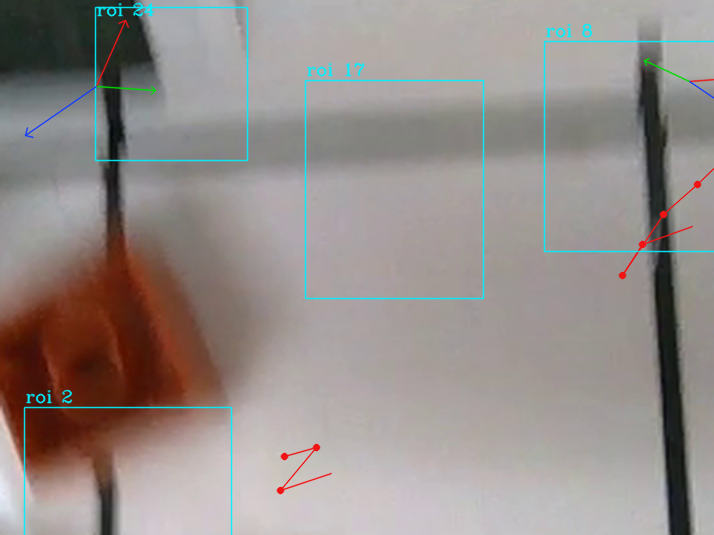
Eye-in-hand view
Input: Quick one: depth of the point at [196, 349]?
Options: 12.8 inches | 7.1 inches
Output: 7.1 inches
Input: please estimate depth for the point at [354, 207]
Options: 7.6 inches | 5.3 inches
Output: 7.6 inches
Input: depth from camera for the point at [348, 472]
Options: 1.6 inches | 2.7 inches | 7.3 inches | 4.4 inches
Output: 7.3 inches
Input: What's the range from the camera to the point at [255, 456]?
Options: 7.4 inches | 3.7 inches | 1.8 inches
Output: 7.4 inches
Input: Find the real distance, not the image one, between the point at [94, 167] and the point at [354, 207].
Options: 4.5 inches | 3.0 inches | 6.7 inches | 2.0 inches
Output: 2.0 inches
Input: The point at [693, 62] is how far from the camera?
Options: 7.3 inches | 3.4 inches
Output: 7.3 inches
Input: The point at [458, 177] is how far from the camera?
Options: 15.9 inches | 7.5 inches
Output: 7.5 inches
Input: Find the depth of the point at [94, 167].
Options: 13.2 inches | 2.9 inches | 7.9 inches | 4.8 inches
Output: 7.9 inches
